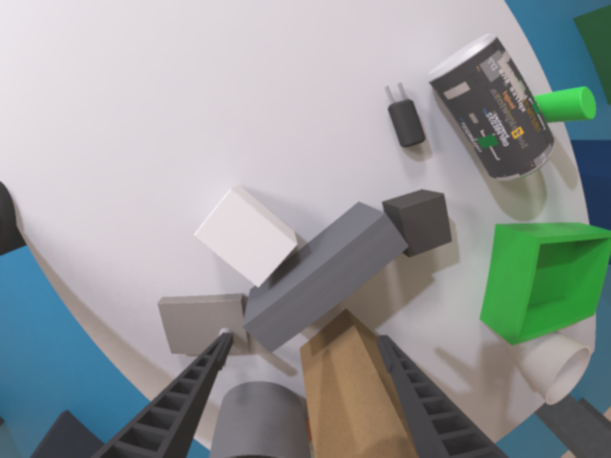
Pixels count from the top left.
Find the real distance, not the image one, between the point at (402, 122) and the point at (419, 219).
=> About 7.9 cm.
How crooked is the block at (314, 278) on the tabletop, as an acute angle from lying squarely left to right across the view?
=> About 39°.
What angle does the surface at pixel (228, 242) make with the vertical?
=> About 90°.
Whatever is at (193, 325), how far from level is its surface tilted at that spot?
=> About 0°.
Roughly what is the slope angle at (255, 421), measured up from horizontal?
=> About 89°.
